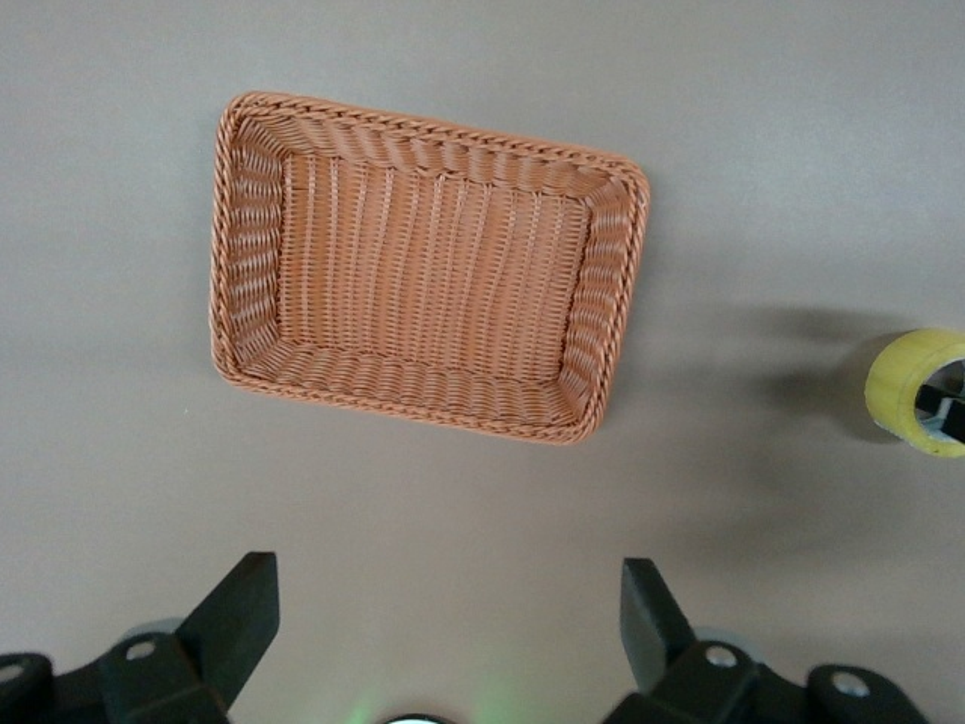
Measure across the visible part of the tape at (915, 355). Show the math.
Actual size ≈ 10.5 cm
Opposite edges: (915, 332), (915, 445)
Apparent size = 445 - 332 = 113 px
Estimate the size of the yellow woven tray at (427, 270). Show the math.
Actual size ≈ 34.4 cm
Opposite edges: (214, 232), (627, 305)
Apparent size = √((627 - 214)² + (305 - 232)²) = 419 px
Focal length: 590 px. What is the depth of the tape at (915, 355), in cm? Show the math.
Depth = focal length × actual size / apparent size = 590 × 10.5 / 113 = 54.8 cm
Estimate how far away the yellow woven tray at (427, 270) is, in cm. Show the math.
Depth = focal length × actual size / apparent size = 590 × 34.4 / 419 = 48.4 cm
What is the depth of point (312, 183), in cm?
51.5
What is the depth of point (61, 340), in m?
0.561
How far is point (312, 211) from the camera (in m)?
0.522
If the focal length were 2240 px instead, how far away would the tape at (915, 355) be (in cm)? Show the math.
Depth = focal length × actual size / apparent size = 2240 × 10.5 / 113 = 208.1 cm
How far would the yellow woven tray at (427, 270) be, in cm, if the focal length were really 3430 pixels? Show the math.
Depth = focal length × actual size / apparent size = 3430 × 34.4 / 419 = 281.6 cm
